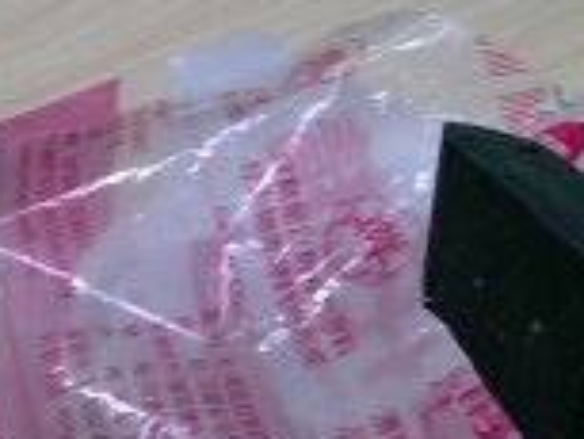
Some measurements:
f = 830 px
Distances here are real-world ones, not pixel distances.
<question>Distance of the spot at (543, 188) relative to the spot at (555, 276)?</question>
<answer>1.1 cm</answer>
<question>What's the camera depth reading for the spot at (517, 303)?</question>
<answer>9.5 cm</answer>
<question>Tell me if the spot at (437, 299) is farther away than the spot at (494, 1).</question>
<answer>nope</answer>
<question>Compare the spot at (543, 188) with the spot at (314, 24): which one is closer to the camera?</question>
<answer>the spot at (543, 188)</answer>
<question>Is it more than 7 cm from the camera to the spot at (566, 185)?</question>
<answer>yep</answer>
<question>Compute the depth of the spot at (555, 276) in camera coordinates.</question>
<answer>8.8 cm</answer>
